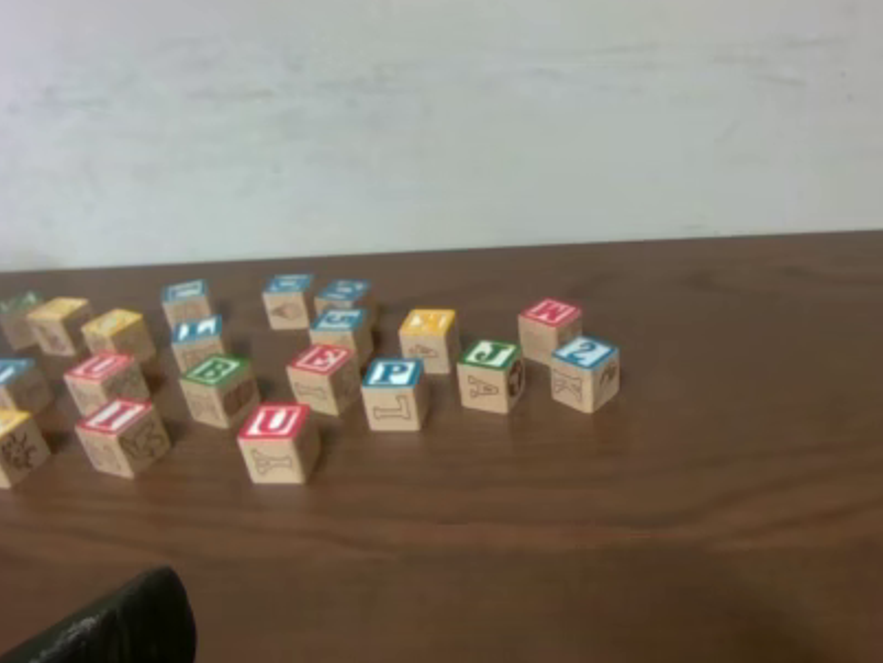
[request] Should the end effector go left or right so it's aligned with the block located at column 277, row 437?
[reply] left
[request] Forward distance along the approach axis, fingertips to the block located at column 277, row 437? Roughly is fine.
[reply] approximately 236 mm
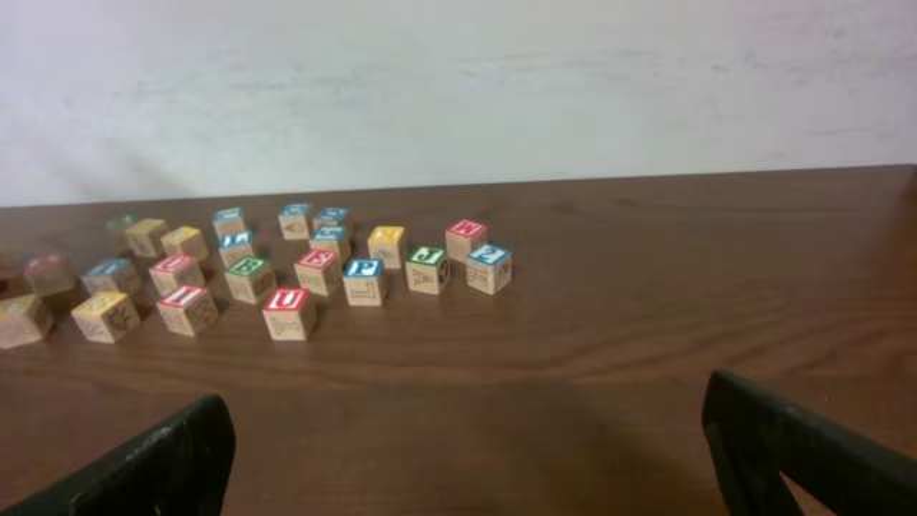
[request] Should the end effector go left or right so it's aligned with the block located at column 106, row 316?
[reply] left
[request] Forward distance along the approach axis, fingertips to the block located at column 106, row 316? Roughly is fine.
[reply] approximately 247 mm
